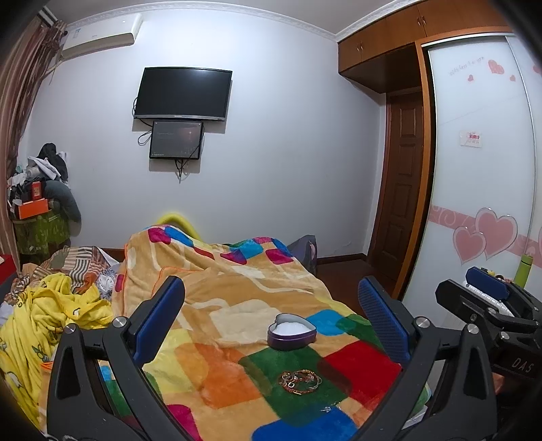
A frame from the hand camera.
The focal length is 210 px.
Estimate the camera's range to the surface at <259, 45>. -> Approximately 138.9 centimetres.
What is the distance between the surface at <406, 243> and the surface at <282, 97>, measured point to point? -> Approximately 182.5 centimetres.
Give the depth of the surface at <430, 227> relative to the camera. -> Approximately 101.4 centimetres.
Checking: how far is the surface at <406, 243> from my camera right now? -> Approximately 177.3 centimetres.
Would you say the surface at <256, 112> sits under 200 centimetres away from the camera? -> Yes.
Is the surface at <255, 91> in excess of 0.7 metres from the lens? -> Yes.
